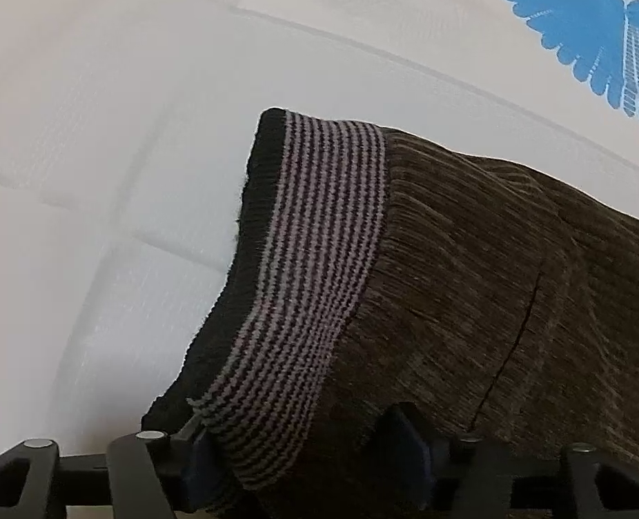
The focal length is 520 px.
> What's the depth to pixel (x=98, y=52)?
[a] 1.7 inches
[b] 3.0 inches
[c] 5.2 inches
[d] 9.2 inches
d
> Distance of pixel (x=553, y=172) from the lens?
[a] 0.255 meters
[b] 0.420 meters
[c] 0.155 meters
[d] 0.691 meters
a
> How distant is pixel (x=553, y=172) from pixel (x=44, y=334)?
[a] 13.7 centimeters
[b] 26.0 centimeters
b
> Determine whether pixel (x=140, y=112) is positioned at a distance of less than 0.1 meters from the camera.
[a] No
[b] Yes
a
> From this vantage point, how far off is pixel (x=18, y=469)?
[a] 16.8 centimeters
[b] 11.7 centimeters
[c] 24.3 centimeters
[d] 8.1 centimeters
d
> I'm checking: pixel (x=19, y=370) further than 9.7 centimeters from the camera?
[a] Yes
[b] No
a
